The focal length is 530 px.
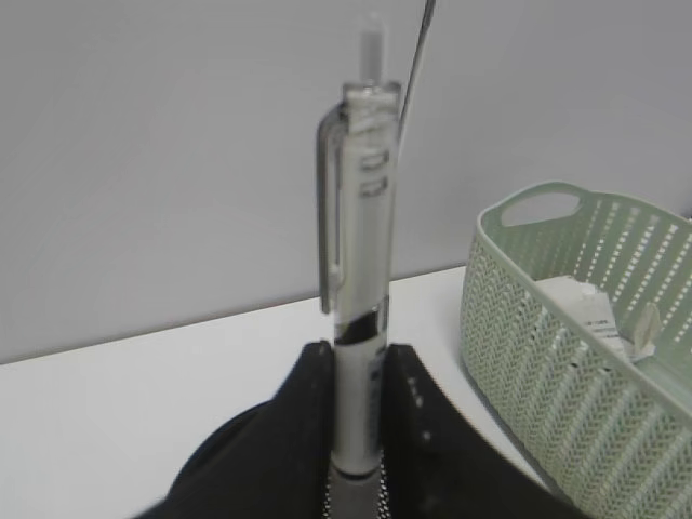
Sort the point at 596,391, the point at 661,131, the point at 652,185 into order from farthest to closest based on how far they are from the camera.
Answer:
the point at 652,185 > the point at 661,131 > the point at 596,391

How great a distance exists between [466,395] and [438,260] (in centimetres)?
12.2

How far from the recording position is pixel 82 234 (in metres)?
0.249

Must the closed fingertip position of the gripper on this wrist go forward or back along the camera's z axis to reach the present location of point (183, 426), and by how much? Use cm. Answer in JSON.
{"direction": "forward", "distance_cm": 12.3}

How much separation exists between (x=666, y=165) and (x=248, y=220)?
0.385 m

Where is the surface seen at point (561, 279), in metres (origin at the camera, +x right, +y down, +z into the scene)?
(0.136, 0.025, 0.337)

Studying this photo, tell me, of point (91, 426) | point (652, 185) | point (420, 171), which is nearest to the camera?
point (91, 426)

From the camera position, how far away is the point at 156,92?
0.752ft

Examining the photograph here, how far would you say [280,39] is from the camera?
0.242 metres

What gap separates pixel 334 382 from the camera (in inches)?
4.06

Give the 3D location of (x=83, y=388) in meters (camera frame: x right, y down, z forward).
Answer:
(-0.123, 0.070, 0.252)

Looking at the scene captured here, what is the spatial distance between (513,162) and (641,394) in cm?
20.7

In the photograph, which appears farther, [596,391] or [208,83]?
[208,83]

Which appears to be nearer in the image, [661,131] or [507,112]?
[507,112]

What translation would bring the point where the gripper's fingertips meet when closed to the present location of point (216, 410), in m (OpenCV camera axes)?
(-0.063, 0.049, 0.133)

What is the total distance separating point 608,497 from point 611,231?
0.175 meters

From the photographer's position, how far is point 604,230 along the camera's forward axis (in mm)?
343

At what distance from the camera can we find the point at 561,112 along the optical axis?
36.5 cm

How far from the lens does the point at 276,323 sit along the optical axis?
31.2 centimetres

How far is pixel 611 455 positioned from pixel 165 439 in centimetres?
18.6

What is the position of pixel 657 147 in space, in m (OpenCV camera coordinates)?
(0.260, -0.077, 0.448)

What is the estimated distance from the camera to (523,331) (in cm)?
24.6

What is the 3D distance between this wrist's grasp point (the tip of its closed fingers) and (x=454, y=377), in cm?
20.0

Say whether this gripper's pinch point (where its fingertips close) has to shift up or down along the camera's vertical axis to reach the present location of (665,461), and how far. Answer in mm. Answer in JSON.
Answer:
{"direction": "down", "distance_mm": 48}

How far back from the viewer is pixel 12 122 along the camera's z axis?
0.689 feet

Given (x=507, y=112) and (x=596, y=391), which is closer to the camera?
(x=596, y=391)

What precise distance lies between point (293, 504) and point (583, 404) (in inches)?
7.59
